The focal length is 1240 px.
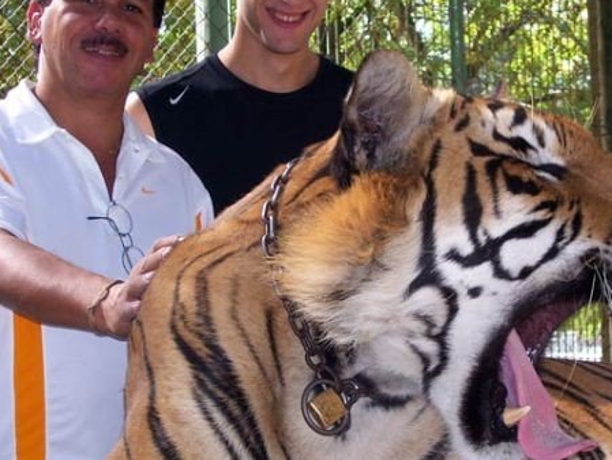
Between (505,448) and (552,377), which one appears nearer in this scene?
(505,448)

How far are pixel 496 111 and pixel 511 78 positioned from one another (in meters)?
2.38

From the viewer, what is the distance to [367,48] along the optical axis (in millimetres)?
4313

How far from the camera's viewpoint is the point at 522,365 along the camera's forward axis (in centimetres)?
212

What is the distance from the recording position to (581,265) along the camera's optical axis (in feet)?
6.82

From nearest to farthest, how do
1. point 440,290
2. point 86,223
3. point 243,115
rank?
1. point 440,290
2. point 86,223
3. point 243,115

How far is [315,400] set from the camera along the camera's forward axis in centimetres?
199

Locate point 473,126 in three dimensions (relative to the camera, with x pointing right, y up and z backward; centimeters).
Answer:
(29, 18, -212)

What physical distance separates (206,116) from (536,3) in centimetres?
181

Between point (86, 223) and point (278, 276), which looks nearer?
point (278, 276)

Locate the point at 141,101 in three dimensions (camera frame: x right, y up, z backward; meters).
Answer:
(-0.43, 0.33, -3.25)

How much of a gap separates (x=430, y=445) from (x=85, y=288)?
0.65 meters

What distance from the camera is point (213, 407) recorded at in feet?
6.56

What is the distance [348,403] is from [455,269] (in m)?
0.28

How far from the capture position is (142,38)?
2.78 m

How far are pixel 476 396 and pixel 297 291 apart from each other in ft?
1.17

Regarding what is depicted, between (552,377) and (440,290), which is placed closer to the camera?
(440,290)

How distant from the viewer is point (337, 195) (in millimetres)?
2013

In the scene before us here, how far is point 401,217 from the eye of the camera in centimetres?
199

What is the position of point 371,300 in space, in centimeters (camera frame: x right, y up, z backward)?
(11, -12, -200)

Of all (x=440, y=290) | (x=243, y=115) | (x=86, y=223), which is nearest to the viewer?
(x=440, y=290)

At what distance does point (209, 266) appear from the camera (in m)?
2.15

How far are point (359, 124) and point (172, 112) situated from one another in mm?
1337
